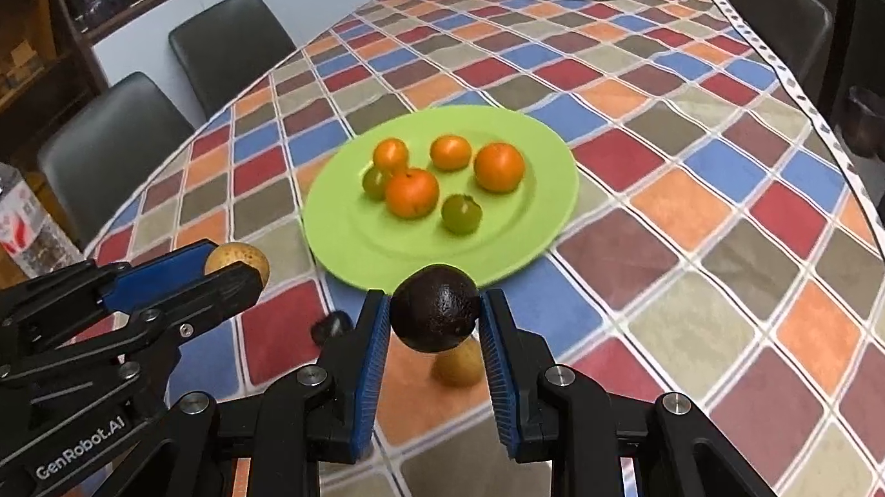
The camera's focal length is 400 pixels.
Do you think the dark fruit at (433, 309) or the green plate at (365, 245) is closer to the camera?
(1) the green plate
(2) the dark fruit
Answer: 2
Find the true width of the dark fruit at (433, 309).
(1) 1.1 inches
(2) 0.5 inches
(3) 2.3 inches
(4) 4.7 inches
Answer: 1
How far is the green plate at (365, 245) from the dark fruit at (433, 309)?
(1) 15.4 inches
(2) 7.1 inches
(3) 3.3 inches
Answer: 2
